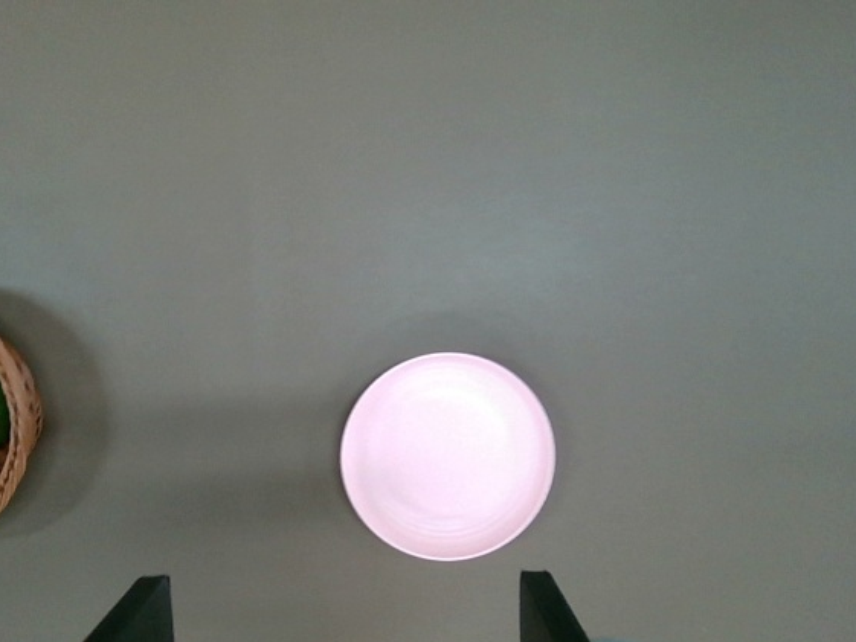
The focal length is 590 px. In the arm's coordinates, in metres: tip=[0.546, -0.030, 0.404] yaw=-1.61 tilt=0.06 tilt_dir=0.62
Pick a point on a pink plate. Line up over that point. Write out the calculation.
Pink plate: pixel (446, 458)
Spot straight below the gripper: (385, 403)
Error right in the image ~ 0.058 m
Error up in the image ~ -0.055 m
Image right, in the arm's axes = (cos(yaw), sin(yaw)) = (cos(-1.61), sin(-1.61)) = (-0.039, -0.999)
Image up, in the arm's axes = (-sin(yaw), cos(yaw)) = (0.999, -0.039)
Move = error right * image right + error up * image up = 0.058 * (-0.039, -0.999) + (-0.055) * (0.999, -0.039) = (-0.057, -0.056) m
Goal = tip + move = (0.546, -0.030) + (-0.057, -0.056) = (0.489, -0.086) m
Length of the move = sqrt((-0.057)**2 + (-0.056)**2) = 0.080 m
Lined up before the move (within 0.02 m)? 0.080 >= 0.02, so no
